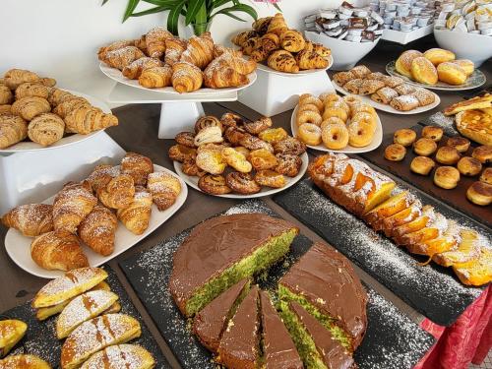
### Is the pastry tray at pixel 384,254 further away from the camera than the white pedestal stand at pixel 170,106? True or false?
false

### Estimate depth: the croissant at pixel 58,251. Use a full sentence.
The scene depth at the croissant at pixel 58,251 is 0.98 m.

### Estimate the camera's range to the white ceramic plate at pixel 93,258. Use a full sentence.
The white ceramic plate at pixel 93,258 lies at roughly 1.03 m from the camera.

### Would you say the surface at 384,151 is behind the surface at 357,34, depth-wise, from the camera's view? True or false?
false

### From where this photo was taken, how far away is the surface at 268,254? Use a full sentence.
From where the picture was taken, the surface at 268,254 is about 1.06 m away.

